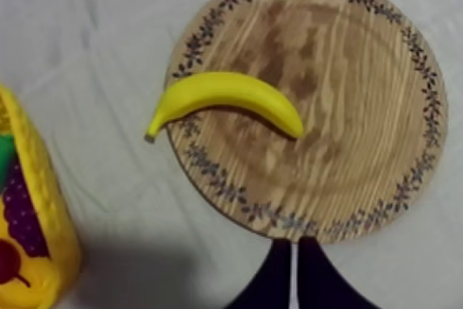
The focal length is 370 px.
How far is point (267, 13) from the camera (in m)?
0.354
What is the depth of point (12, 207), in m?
0.282
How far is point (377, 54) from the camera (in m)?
0.361
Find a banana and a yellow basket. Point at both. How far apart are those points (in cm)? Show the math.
Banana: at (210, 88), depth ~ 31.3 cm
Yellow basket: at (9, 304), depth ~ 28.3 cm
Gap in the image plane ~ 31.7 cm
Depth gap = 31.3 - 28.3 = 3.0 cm
Total distance = sqrt(gap in the image plane**2 + depth gap**2) = sqrt(31.7**2 + 3.0**2) = 31.8 cm
